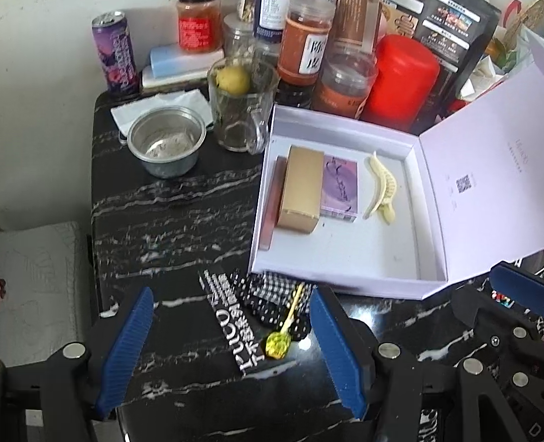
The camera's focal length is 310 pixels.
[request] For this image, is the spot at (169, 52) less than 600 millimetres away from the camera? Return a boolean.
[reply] True
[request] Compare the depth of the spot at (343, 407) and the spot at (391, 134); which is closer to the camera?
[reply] Going with the spot at (343, 407).
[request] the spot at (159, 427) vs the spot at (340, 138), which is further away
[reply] The spot at (340, 138), it's more distant.
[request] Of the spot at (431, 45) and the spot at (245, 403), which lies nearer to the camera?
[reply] The spot at (245, 403) is closest.
